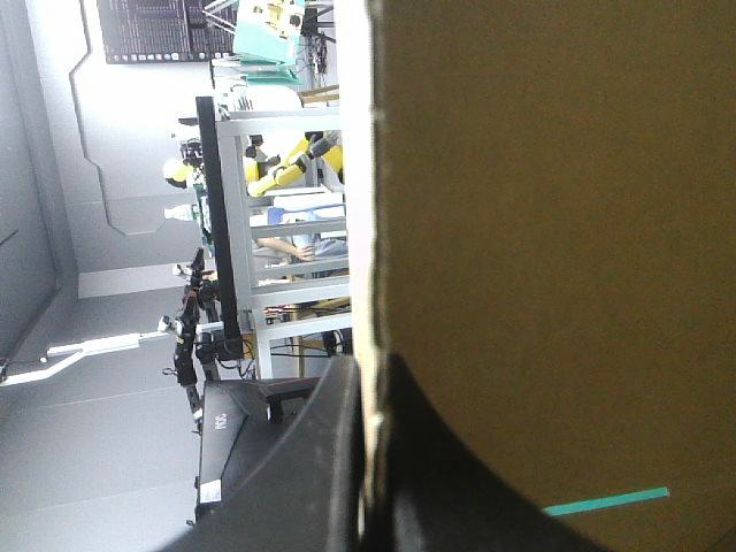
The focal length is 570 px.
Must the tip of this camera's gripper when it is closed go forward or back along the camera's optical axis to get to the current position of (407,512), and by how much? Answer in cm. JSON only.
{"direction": "back", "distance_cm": 5.4}

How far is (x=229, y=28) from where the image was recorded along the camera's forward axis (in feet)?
9.491

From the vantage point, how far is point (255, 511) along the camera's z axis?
0.215ft

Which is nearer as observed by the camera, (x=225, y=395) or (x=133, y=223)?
(x=225, y=395)

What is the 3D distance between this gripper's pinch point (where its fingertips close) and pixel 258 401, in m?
1.609

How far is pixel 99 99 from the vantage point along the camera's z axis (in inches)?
189.79

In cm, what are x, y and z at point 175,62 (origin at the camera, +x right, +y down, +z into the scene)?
(-159.2, -157.0, 485.2)

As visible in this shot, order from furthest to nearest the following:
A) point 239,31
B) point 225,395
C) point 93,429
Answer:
point 93,429 > point 239,31 > point 225,395

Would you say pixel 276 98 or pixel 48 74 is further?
pixel 48 74

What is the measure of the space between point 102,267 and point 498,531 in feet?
19.001

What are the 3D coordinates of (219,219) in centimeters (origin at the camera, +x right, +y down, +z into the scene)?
(-43.3, -8.6, 170.9)

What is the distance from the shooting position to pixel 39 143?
189.57 inches

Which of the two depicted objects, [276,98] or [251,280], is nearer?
[251,280]

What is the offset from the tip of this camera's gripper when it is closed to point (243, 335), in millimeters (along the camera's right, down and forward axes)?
(-427, 279, 1895)

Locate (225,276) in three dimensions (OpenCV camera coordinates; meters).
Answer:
(-0.430, 0.091, 1.780)

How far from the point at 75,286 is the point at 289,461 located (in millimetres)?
5812

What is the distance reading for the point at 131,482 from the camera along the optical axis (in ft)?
11.194

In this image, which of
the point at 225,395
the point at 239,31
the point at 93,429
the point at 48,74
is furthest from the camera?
the point at 48,74

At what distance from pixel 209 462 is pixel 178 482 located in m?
2.305

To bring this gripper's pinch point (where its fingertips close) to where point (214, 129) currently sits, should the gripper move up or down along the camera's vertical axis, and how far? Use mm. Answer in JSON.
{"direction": "up", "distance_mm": 367}

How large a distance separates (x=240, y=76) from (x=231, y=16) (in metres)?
0.302

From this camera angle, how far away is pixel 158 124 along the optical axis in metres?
4.990

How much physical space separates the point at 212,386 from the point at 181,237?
12.669ft

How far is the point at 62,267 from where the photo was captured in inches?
205.44

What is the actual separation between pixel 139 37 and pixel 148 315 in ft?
7.679

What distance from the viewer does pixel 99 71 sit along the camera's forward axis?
187.02 inches

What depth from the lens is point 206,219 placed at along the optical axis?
1903mm
